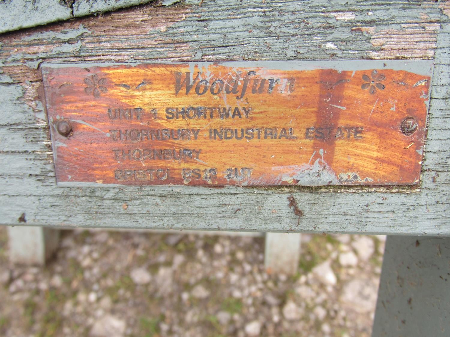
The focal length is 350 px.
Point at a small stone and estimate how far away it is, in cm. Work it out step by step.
Position in the image: (360, 294)
Edge pixels: (340, 294), (376, 294)
Size in the image = 376 - 340 = 36 px
Physical size ≈ 3.5 cm
Depth = focal length × physical size / size in the image = 350 × 3.5 / 36 = 34.0 cm
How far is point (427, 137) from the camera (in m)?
0.17
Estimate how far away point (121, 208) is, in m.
0.18
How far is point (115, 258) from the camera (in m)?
0.37
